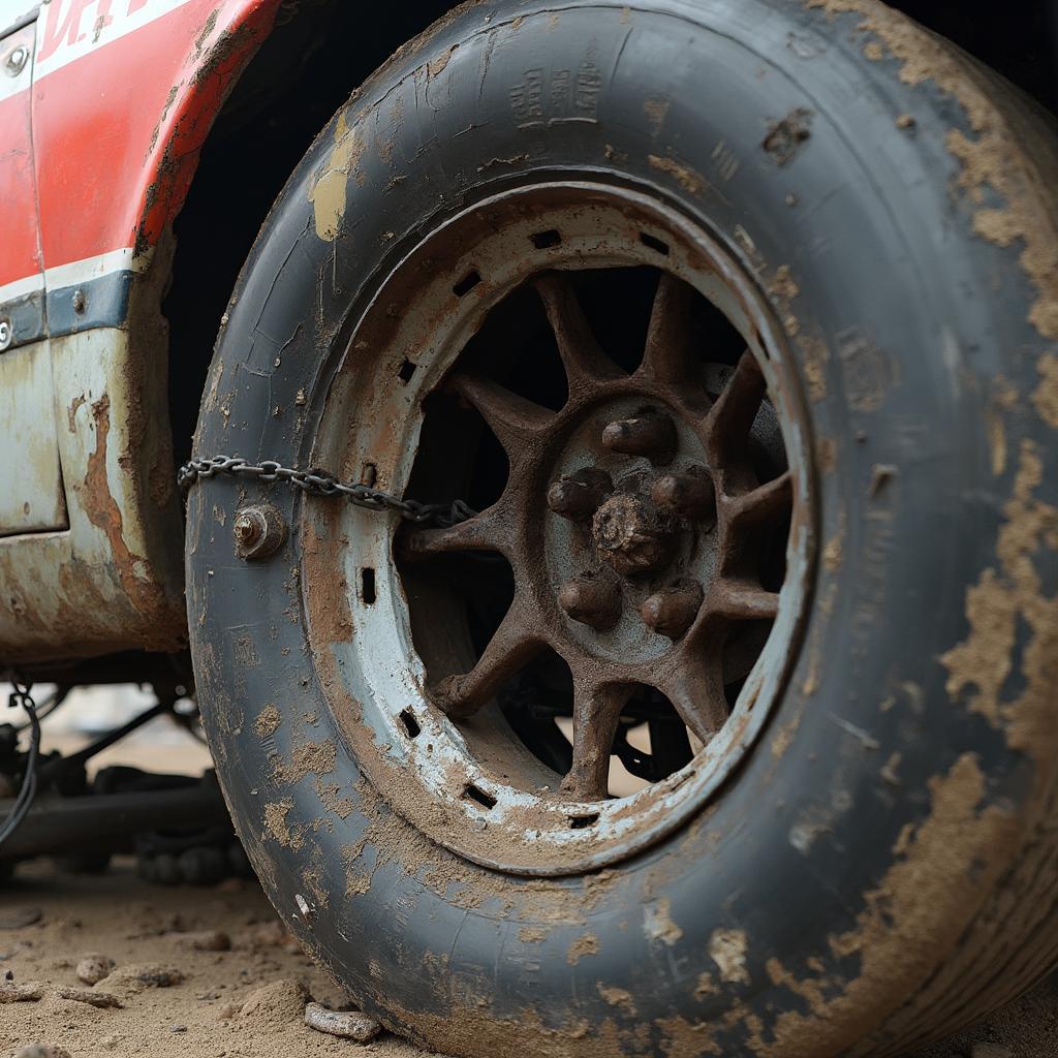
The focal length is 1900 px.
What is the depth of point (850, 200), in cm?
91.0
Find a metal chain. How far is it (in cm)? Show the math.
Location: (324, 488)
Opposite edges: (181, 467), (473, 516)
Size in pixels = sqrt((473 - 181)**2 + (516 - 467)**2) = 296 px
Real size ~ 18.1 cm
Distance from the camera = focal length * real size / size in pixels = 1900 * 18.1 / 296 = 116.2 cm
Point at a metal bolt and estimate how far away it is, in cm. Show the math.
Location: (630, 535)
Opposite edges: (602, 504), (661, 566)
Size in pixels = sqrt((661 - 602)**2 + (566 - 504)**2) = 86 px
Real size ~ 4.9 cm
Distance from the camera = focal length * real size / size in pixels = 1900 * 4.9 / 86 = 108.3 cm
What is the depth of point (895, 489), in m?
0.887
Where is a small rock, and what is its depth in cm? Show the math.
Location: (144, 976)
Opposite edges: (106, 978), (183, 975)
Size in pixels = sqrt((183 - 106)**2 + (978 - 975)**2) = 77 px
Real size ~ 5.0 cm
Distance from the camera = focal length * real size / size in pixels = 1900 * 5.0 / 77 = 123.4 cm
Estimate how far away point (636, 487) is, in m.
1.122
